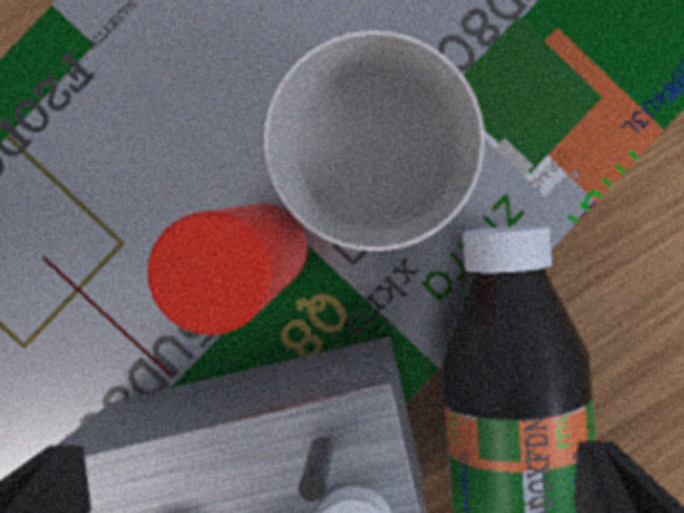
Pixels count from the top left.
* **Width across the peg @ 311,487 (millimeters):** 7
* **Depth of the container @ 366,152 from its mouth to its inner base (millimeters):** 48
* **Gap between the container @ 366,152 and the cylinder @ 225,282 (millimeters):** 6
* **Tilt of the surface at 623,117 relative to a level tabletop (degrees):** 0
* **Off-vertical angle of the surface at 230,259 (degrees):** 90
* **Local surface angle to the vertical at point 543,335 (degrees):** 60
